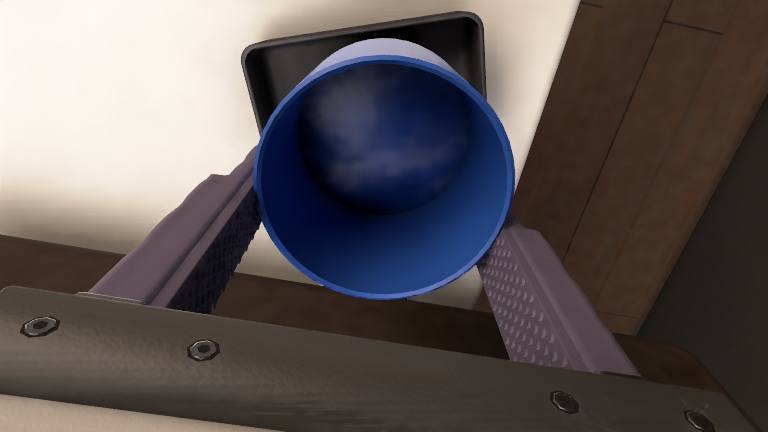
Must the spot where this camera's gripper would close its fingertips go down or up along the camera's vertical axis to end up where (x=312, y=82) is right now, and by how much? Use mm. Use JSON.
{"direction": "up", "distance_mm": 29}

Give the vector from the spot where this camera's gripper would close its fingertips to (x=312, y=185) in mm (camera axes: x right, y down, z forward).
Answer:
(-32, -2, 17)

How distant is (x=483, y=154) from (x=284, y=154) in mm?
85

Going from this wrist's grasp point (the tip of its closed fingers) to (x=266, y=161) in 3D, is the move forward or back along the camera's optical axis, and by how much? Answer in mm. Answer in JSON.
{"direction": "back", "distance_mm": 49}

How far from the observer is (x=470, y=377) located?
0.247 ft

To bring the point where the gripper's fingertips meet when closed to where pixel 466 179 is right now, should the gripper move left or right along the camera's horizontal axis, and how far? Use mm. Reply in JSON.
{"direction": "right", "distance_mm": 43}

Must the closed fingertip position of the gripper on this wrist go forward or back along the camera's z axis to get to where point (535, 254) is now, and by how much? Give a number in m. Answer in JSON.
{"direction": "back", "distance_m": 0.061}

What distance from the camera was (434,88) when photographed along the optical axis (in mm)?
211

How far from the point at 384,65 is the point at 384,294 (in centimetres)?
10.5

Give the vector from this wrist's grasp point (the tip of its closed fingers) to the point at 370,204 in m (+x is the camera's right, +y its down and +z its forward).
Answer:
(-0.003, 0.007, 0.029)

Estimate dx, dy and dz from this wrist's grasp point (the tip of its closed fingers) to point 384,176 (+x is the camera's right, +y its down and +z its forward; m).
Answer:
(0.004, -0.007, 0.022)

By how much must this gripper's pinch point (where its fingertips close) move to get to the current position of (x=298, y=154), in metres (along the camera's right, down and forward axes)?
(-0.038, -0.017, 0.012)

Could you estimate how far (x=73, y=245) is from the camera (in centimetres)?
35.6

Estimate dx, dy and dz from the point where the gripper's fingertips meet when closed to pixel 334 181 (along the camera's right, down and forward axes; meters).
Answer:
(-0.022, -0.005, 0.023)

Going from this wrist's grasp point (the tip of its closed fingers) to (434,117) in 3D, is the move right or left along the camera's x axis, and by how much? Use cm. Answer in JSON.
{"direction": "right", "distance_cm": 2.8}

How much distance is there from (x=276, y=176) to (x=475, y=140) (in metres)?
0.092

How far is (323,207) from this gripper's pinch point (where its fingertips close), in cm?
2.9

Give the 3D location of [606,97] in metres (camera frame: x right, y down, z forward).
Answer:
(0.516, -0.275, 1.046)

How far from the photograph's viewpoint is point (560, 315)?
117mm

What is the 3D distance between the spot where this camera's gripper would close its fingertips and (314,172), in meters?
0.039
